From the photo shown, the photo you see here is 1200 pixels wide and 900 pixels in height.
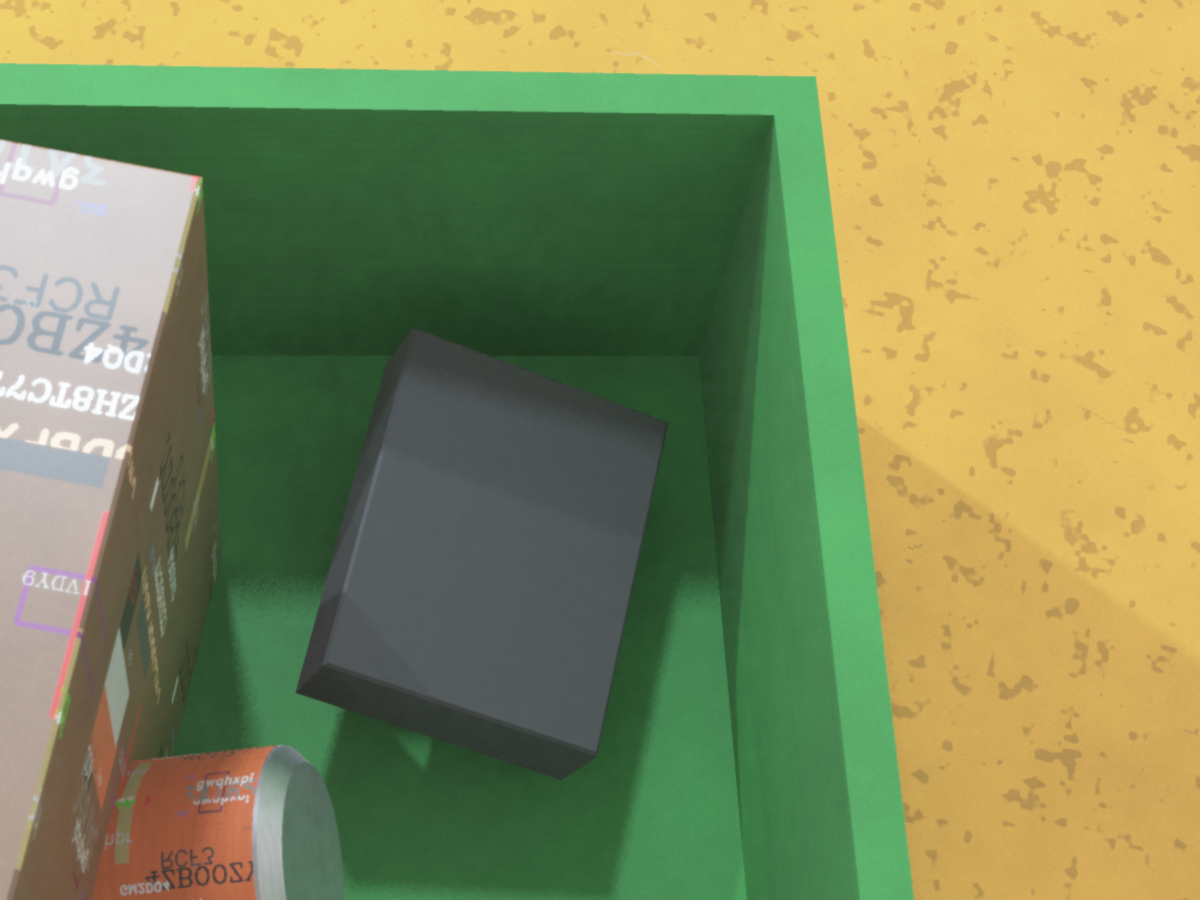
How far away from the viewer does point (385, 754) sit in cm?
61.9

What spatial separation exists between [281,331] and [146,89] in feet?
0.355

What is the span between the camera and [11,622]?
1.419 feet

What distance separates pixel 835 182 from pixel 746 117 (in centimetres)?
14.2

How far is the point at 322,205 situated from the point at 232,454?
8.4 centimetres

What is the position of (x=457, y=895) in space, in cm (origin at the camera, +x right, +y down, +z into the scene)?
(-3.5, 10.8, 60.5)

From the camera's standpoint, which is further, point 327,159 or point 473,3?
point 473,3

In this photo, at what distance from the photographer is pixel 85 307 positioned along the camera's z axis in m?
0.462

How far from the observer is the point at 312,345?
0.661 meters

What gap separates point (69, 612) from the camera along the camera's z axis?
1.426 feet

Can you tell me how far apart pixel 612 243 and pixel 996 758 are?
0.542ft

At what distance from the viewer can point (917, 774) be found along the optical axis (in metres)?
0.636

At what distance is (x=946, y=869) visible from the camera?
0.625 meters

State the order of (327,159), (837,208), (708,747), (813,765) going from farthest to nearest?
(837,208) → (708,747) → (327,159) → (813,765)

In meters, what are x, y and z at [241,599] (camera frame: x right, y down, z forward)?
(-0.091, 0.038, 0.633)

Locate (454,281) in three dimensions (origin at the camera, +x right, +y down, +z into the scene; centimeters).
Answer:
(-3.7, -4.3, 63.5)

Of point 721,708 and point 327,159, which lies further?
point 721,708

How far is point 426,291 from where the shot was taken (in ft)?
2.096

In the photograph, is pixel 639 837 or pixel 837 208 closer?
pixel 639 837

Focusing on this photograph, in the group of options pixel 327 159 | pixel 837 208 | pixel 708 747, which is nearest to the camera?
pixel 327 159

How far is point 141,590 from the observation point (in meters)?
0.499

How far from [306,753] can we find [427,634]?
0.058m
